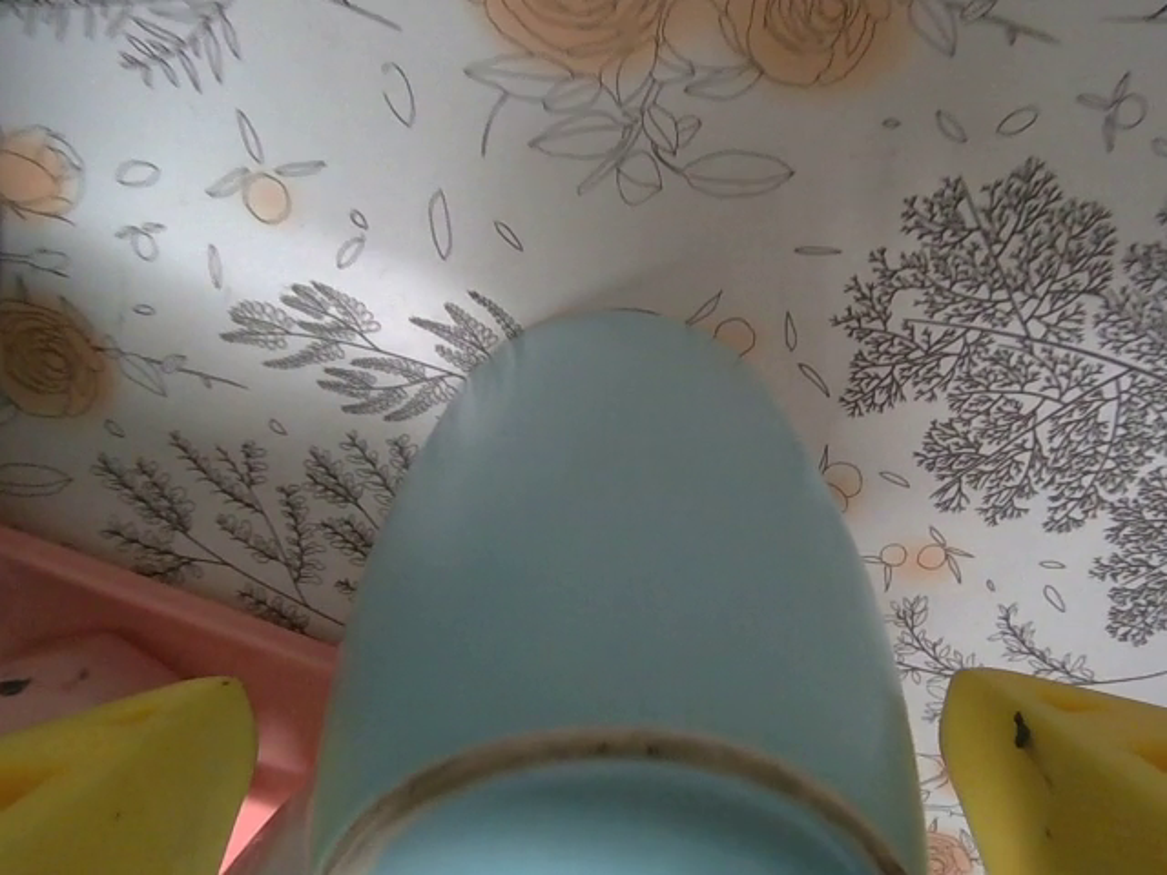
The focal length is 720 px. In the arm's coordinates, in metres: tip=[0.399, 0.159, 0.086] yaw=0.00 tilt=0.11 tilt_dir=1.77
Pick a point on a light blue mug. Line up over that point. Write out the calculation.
Light blue mug: pixel (617, 666)
Where the gripper would land: (599, 490)
Gap right in the image ≈ 0.002 m
Gap up in the image ≈ 0.024 m, ignoring height (the point only appears below the landing spot because of the viewpoint)
Image right, in the arm's axes = (cos(yaw), sin(yaw)) = (cos(0.00), sin(0.00)) = (1.000, 0.000)
Image up, in the arm's axes = (-sin(yaw), cos(yaw)) = (0.000, 1.000)
Move = gap right · image right + gap up · image up = 0.002 · (1.000, 0.000) + 0.024 · (0.000, 1.000) = (0.002, 0.024) m
Goal = tip + move = (0.399, 0.159) + (0.002, 0.024) = (0.401, 0.183) m
Length of the move = √(0.002² + 0.024²) = 0.024 m
Lined up to begin with (within 0.02 m)? 0.024 ≥ 0.02, so no
